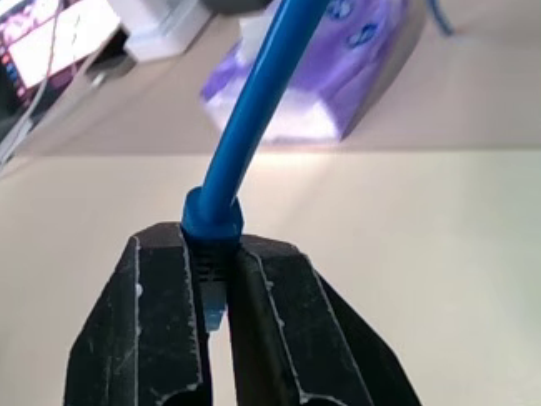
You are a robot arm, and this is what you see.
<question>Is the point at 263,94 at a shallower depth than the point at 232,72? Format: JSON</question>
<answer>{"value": true}</answer>
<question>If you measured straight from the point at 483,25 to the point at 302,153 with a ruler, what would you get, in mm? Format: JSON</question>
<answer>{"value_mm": 128}</answer>
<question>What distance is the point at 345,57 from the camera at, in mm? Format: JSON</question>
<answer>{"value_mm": 406}</answer>
